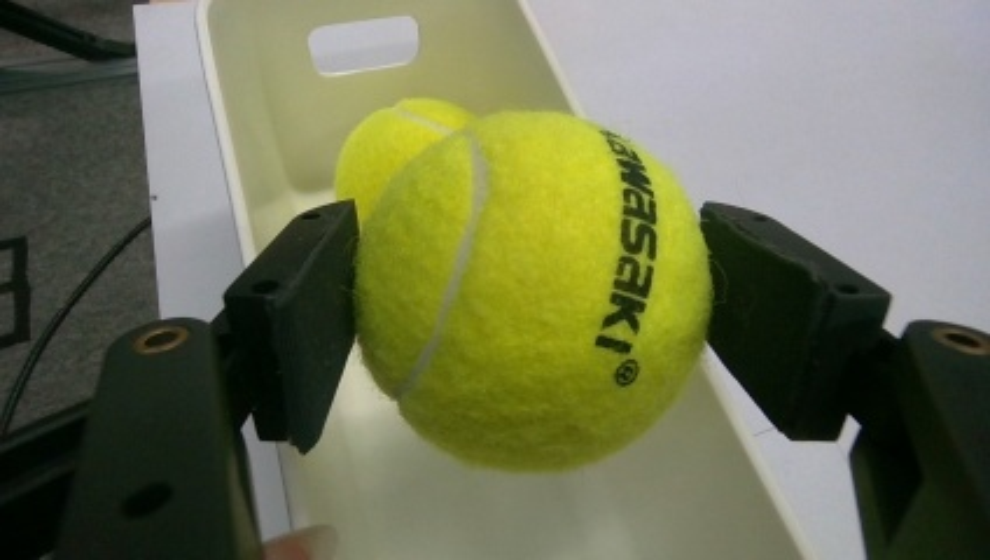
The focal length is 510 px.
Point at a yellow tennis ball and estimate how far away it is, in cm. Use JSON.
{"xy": [531, 285], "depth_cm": 6.5}
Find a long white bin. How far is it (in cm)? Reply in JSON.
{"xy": [255, 71], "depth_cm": 17.6}
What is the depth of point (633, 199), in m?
0.069
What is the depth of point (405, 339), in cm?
7.2
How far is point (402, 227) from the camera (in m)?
0.072
